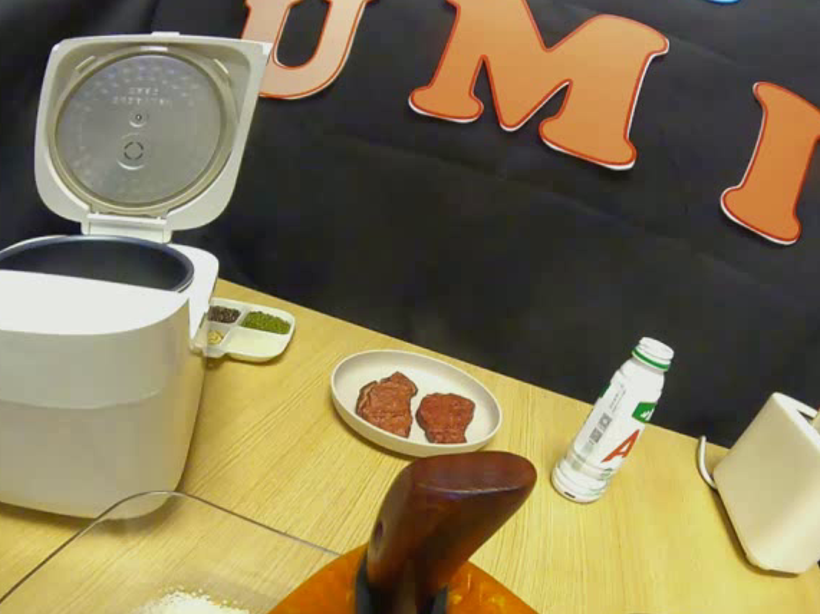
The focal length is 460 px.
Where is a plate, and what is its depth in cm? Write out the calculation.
Position in the image: (364, 367)
Opposite edges: (332, 377), (495, 432)
Span in pixels = √((495 - 332)² + (432 - 377)²) = 172 px
Actual span ≈ 20.7 cm
Depth = focal length × actual span / span in pixels = 460 × 20.7 / 172 = 55.4 cm
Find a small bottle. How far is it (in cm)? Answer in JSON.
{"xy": [625, 408], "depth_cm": 38.2}
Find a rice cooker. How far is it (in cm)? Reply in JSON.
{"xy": [38, 339], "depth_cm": 17.2}
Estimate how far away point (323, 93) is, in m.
0.66
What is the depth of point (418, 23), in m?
0.56
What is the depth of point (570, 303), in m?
0.68
